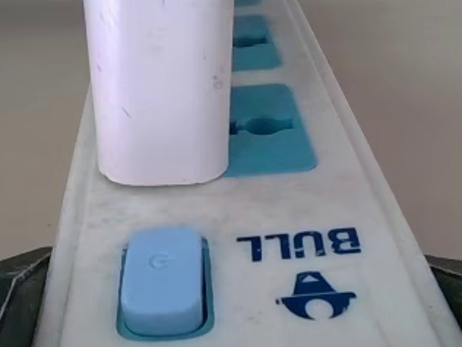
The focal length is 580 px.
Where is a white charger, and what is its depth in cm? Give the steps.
Location: (154, 37)
Endpoints: (86, 23), (233, 23)
Size in pixels = 233 − 86 = 147 px
Actual size ≈ 2.2 cm
Depth = focal length × actual size ÷ size in pixels = 580 × 2.2 ÷ 147 = 8.7 cm
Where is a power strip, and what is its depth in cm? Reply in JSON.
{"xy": [310, 344], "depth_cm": 7.1}
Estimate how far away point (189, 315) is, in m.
0.07
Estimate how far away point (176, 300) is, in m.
0.07
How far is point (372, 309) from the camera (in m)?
0.07
